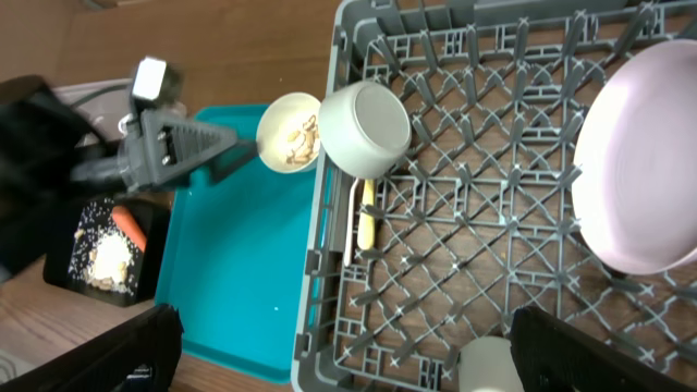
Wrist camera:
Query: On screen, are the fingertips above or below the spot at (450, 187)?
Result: below
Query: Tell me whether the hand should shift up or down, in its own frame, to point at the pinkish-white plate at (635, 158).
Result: down
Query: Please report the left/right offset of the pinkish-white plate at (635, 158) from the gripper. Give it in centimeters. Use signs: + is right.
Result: +25.3
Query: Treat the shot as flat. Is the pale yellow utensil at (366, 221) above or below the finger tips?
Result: above
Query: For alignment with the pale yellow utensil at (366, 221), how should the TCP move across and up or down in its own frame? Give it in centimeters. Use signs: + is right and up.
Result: (+2.4, -14.7)
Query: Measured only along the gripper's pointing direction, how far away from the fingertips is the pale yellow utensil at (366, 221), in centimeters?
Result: 32.4
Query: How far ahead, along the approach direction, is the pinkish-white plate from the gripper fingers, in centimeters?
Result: 22.2
